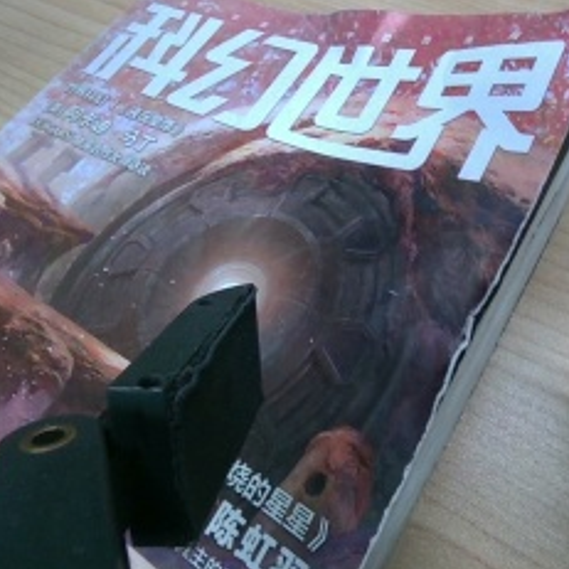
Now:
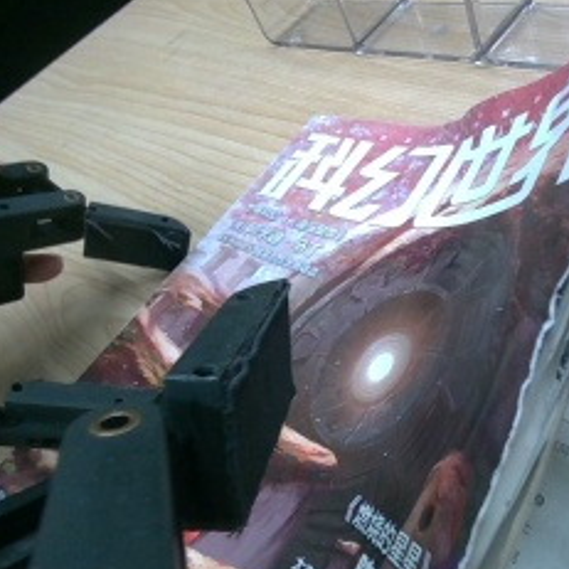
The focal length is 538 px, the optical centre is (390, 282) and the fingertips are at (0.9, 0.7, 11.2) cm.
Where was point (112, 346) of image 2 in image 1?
out of view
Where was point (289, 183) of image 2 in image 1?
[121, 61]
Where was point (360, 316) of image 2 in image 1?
[201, 231]
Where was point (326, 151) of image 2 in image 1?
[167, 26]
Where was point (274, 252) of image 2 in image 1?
[98, 143]
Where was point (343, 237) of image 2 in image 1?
[181, 132]
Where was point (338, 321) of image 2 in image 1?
[173, 232]
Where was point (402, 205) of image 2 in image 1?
[253, 105]
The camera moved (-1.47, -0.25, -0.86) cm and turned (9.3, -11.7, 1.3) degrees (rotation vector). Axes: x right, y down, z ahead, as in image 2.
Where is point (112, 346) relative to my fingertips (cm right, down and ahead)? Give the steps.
Same point in image 1: out of view, so can't triangulate
Depth ≈ 21.1 cm
Right of the camera = (x − centre x) × depth ÷ focal length = (112 − 390) × 21.1 ÷ 538 = -10.9 cm
Down from the camera = (y − centre y) × depth ÷ focal length = (346 − 282) × 21.1 ÷ 538 = 2.5 cm
From the fingertips = (right, down, depth) − fingertips = (-10.9, 2.5, 21.1) − (0.9, 0.7, 11.2) = (-11.8, 1.8, 9.9) cm
Between the fingers? no
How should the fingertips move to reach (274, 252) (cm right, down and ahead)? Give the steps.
Same point in image 1: (98, 143)
Lens distortion: small
Without the rotation = (98, 143) rotated by (-9.3, 11.7, -1.3) degrees = (231, 246)
Parallax in x = 231 − 274 = -43 px
Pixels from centre = 231 − 390 = -159 px
Depth = (focal length × move right − pixels from centre × move ahead) ÷ parallax = (538 × (-1.47) − (-159) × (-0.86)) ÷ (-43) = (-790.86 − 136.74) ÷ (-43) = -927.6 ÷ (-43) = 21.6 cm
Right of the camera = (x − centre x) × depth ÷ focal length = (274 − 390) × 21.6 ÷ 538 = -4.7 cm
Down from the camera = (y − centre y) × depth ÷ focal length = (252 − 282) × 21.6 ÷ 538 = -1.2 cm
From the fingertips = (right, down, depth) − fingertips = (-4.7, -1.2, 21.6) − (0.9, 0.7, 11.2) = (-5.6, -1.9, 10.4) cm
Between the fingers? no
